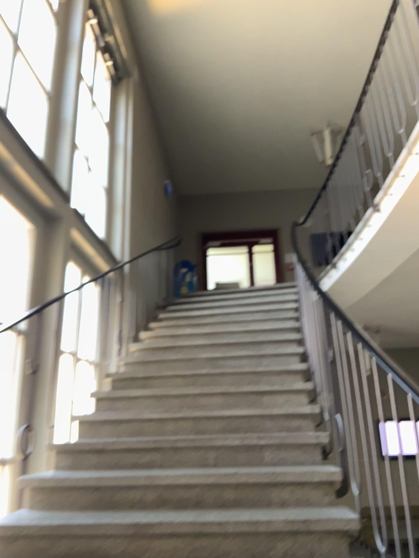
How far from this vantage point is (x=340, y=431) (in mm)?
2191

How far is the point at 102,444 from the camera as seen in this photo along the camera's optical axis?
9.47 feet

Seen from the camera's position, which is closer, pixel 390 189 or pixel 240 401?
pixel 240 401

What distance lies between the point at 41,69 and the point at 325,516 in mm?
3799

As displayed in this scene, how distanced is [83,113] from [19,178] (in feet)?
4.96

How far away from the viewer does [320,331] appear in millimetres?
2764

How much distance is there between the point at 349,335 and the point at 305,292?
901 mm

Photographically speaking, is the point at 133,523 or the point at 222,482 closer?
the point at 133,523

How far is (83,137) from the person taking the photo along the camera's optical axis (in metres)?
4.47

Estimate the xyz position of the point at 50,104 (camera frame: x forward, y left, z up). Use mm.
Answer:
(4027, 1353, 1441)

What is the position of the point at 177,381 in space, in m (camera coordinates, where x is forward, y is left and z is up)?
(3.57, 0.24, -0.82)

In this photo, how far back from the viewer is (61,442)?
296cm

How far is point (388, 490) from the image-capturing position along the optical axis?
1506 mm

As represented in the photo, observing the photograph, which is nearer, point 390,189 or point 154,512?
point 154,512

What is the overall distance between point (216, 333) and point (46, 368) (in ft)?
5.70

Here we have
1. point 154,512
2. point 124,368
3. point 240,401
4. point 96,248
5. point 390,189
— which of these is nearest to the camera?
point 154,512

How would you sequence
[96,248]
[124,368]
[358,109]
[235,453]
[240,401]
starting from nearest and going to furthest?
1. [235,453]
2. [240,401]
3. [124,368]
4. [358,109]
5. [96,248]

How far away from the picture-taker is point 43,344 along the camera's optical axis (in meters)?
3.48

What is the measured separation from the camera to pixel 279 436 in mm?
2756

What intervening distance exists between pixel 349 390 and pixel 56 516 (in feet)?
4.83

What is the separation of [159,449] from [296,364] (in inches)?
55.1

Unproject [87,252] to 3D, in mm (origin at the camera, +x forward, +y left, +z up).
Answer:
(4535, 1167, 195)

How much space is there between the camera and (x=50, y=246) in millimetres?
3738
